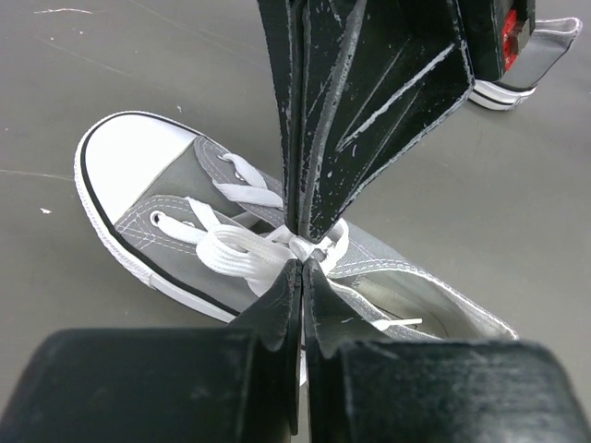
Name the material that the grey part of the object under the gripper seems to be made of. Canvas or similar fabric
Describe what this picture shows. A black gripper is at the white laces of a grey sneaker lying on a grey surface, with part of another similar shoe at the upper right.
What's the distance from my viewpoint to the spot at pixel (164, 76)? 28.0 centimeters
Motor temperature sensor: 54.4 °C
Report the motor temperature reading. The motor temperature is 54.4 °C.
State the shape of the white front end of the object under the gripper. It is rounded.
